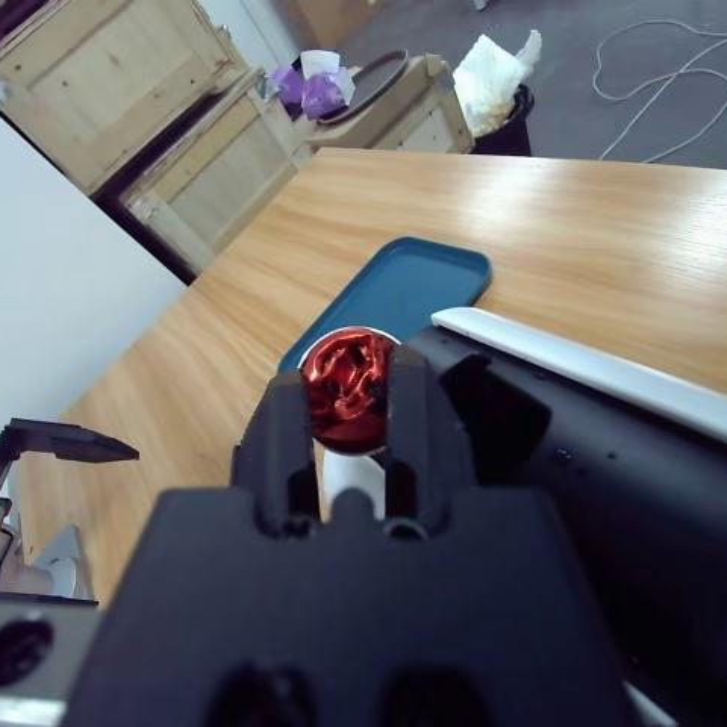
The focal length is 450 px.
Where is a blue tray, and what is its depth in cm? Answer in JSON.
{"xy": [415, 279], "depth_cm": 52.1}
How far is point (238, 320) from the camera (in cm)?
67.8
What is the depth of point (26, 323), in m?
0.763
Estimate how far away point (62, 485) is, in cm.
67.4
